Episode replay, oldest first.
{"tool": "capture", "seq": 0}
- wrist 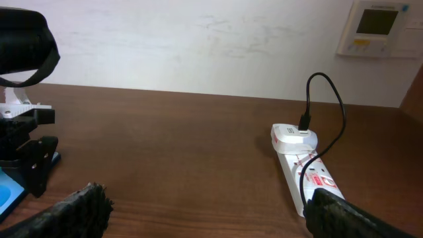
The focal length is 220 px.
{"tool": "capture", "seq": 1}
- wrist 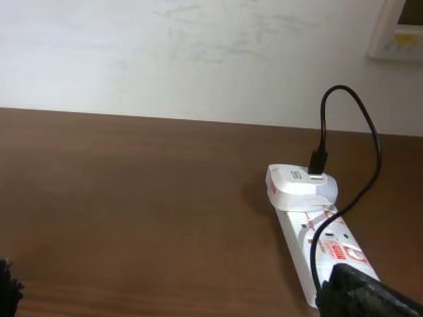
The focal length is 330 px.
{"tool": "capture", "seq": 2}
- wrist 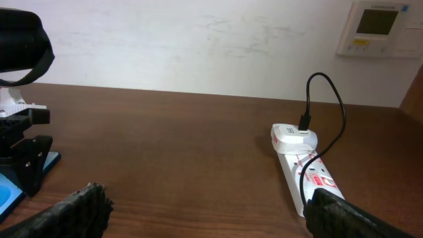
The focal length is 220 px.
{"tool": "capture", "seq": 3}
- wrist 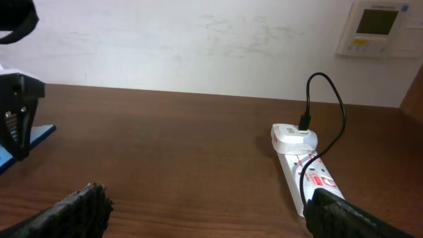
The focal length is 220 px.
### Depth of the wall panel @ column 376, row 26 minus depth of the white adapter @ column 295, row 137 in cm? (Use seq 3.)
17.0 centimetres

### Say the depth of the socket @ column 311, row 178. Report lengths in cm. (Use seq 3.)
31.0 centimetres

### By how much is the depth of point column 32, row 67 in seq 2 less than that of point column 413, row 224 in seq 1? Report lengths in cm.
16.1 centimetres

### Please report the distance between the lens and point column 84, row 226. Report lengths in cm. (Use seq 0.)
7.9 centimetres

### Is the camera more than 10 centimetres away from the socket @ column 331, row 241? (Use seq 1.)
yes

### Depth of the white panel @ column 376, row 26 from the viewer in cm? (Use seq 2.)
51.9 centimetres

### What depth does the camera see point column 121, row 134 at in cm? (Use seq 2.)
42.2 centimetres

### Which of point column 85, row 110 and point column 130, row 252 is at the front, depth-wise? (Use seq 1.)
point column 130, row 252

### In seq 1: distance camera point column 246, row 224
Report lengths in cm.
38.3 centimetres

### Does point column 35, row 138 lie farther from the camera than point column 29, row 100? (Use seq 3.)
yes

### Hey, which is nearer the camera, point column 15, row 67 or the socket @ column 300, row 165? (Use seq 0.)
point column 15, row 67

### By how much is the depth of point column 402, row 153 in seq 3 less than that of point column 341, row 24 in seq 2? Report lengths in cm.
10.0 centimetres

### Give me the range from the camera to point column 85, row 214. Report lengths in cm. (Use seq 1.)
35.8 centimetres

